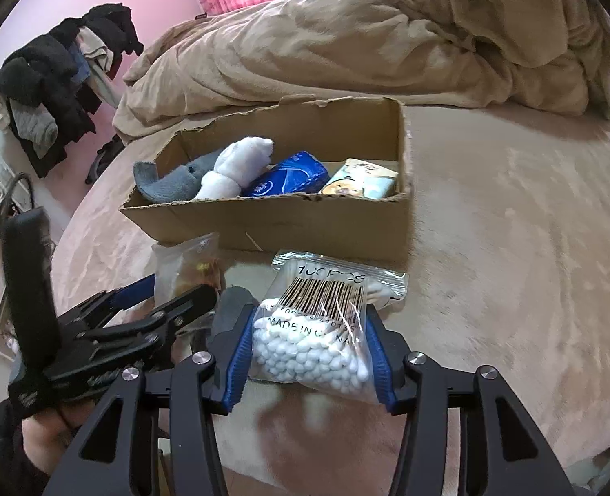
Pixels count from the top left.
Let me know the depth of point (296,63).

Approximately 0.299 metres

What distance is point (468,92) from the camera at?

Approximately 0.261 metres

Could you estimate how far point (148,262) is from the camera?

Approximately 0.243 metres

Find how much deeper point (423,97) is than point (409,217) in this image.

Approximately 0.155 metres

